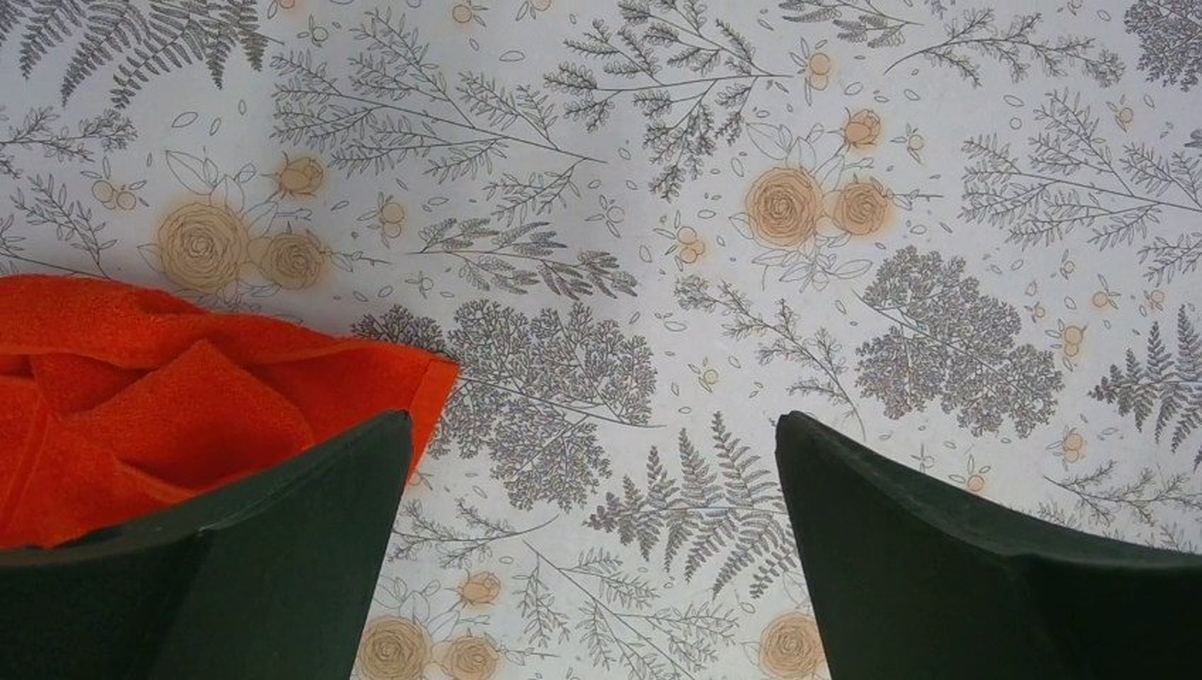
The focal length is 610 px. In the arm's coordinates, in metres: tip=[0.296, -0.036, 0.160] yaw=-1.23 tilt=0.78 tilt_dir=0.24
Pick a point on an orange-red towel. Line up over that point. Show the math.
Orange-red towel: pixel (165, 395)
Spot straight below the gripper: (567, 353)
Gap right in the image ≈ -0.160 m
Gap up in the image ≈ -0.010 m
Image right, in the arm's axes = (cos(yaw), sin(yaw)) = (cos(-1.23), sin(-1.23)) = (0.334, -0.942)
Image up, in the arm's axes = (-sin(yaw), cos(yaw)) = (0.942, 0.334)
Move = gap right × image right + gap up × image up = -0.160 × (0.334, -0.942) + (-0.010) × (0.942, 0.334) = (-0.063, 0.147) m
Goal = tip + move = (0.296, -0.036) + (-0.063, 0.147) = (0.233, 0.111) m
Distance to move = √((-0.063)² + 0.147²) = 0.160 m
Lined up before the move (within 0.02 m)? 0.160 ≥ 0.02, so no
